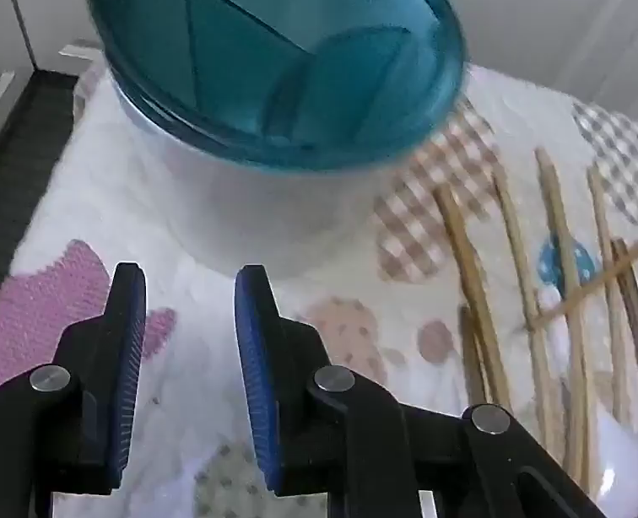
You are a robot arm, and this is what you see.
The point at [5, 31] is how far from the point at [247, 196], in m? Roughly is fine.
0.74 m

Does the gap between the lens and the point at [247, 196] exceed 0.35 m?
Nope

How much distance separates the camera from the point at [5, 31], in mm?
634 mm

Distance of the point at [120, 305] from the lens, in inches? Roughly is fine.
4 in

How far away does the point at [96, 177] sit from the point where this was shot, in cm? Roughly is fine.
24 cm

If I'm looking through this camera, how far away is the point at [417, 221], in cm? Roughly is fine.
27 cm

